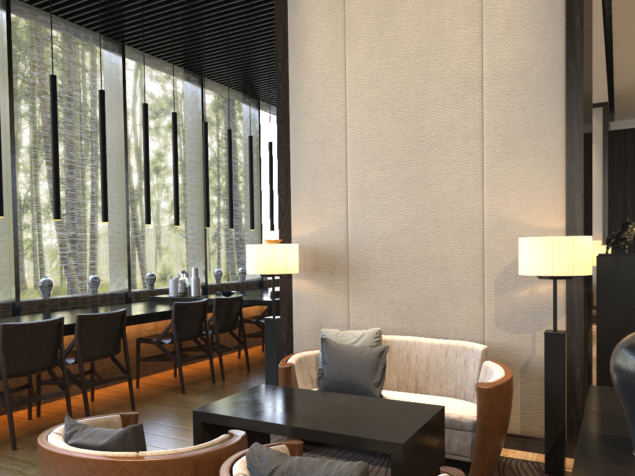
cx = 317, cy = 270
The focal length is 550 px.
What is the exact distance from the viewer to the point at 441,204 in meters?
3.63

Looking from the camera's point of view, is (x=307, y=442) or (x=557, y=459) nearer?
(x=557, y=459)

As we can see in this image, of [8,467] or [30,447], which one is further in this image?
[30,447]

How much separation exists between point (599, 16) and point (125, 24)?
19.2 ft

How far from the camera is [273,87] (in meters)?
8.89

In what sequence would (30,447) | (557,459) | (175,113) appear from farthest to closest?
1. (175,113)
2. (30,447)
3. (557,459)

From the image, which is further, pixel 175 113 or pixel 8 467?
pixel 175 113

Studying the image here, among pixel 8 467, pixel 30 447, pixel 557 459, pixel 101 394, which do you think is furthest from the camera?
pixel 101 394

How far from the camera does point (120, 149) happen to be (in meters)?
6.98

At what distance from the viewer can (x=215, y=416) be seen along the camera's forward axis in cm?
252

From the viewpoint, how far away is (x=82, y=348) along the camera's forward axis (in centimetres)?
416

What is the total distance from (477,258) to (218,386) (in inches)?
112

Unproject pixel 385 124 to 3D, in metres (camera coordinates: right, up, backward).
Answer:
(0.47, 1.01, -3.80)

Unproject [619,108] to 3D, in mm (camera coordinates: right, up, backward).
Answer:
(6756, 3630, -12269)

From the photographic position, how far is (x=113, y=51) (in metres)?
6.88

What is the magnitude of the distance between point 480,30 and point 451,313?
1.81 m

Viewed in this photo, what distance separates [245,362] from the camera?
6365mm

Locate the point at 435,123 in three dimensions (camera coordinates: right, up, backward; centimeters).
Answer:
(78, 98, -363)

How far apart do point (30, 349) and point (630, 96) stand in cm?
1207

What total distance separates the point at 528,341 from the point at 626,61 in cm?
805

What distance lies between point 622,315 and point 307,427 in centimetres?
244

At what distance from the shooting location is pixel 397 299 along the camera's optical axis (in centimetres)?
380

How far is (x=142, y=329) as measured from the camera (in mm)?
5649
